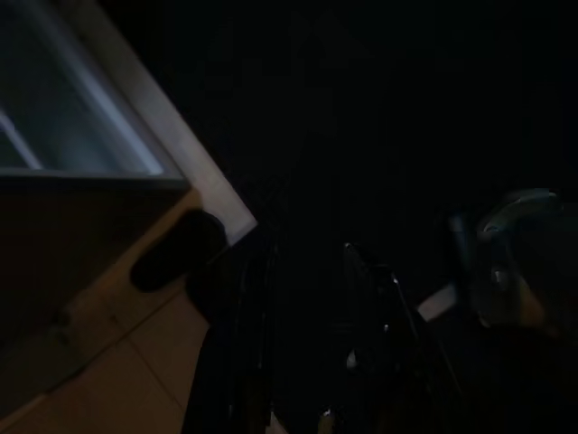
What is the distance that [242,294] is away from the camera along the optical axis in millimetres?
80

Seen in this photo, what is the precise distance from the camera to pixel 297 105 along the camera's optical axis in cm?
54.9

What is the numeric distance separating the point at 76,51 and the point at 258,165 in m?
0.303

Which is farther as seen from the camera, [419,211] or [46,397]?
[46,397]

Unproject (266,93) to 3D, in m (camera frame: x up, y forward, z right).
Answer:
(0.186, 0.558, -0.038)

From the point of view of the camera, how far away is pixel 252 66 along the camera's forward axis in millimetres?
560

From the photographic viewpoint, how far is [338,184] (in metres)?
0.540

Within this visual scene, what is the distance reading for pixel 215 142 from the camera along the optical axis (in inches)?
22.79

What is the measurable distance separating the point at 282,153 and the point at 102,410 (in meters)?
0.557

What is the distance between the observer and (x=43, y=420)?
2.220 feet

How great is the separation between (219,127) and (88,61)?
0.215 metres

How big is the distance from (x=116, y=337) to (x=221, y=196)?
31.8cm

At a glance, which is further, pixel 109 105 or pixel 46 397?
pixel 46 397

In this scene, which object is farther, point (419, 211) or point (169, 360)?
point (169, 360)

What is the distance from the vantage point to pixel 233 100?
0.569 metres

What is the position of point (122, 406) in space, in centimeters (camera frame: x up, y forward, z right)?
(-33.5, 64.5, -29.9)

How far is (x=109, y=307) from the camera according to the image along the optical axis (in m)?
0.641

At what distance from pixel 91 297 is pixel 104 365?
0.124 metres

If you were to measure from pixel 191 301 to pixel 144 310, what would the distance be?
0.301 ft

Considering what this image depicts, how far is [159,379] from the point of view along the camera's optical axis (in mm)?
627

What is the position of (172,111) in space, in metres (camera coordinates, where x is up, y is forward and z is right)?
(0.167, 0.587, -0.192)
